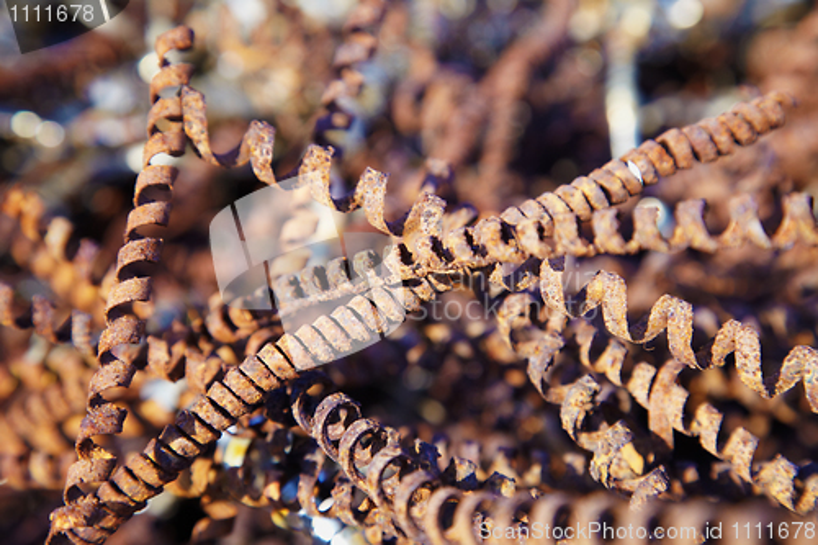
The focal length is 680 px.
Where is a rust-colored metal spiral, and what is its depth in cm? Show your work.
Position in the image: (615, 189)
Edges: (419, 267), (792, 103)
Size in pixels = sqrt((792 - 419)^2 + (267 - 103)^2) = 407 px
Actual size: about 6.5 cm
Distance = focal length * actual size / size in pixels = 680 * 6.5 / 407 = 10.9 cm
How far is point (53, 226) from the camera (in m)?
0.133
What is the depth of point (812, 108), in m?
0.161
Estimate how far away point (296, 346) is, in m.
0.100
